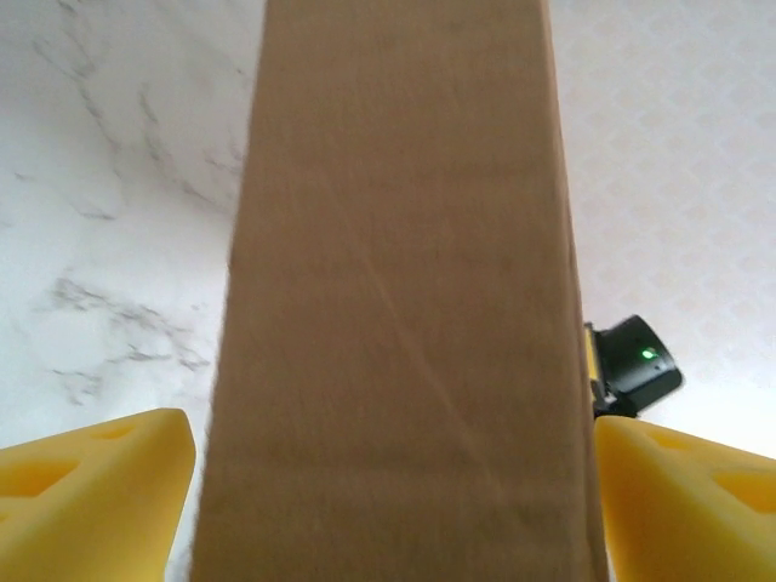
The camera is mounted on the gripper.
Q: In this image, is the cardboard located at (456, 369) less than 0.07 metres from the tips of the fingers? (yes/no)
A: Yes.
